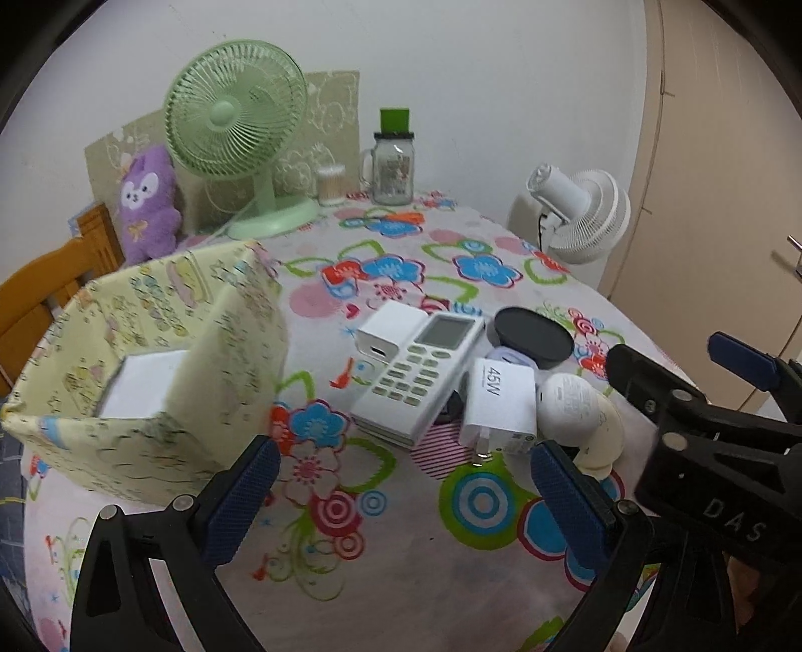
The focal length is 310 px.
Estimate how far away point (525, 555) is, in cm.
13.3
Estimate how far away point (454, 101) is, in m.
0.525
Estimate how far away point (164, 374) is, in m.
0.208
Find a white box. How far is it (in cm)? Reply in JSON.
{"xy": [141, 383], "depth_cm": 19.9}
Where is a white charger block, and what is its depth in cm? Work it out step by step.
Position in the image: (383, 331)
Endpoints: (364, 355), (410, 306)
Size in the image = √((410 - 364)² + (355 - 306)²) = 67 px
Real size ≈ 5.3 cm
Distance = focal length × real size / size in the image = 310 × 5.3 / 67 = 24.5 cm
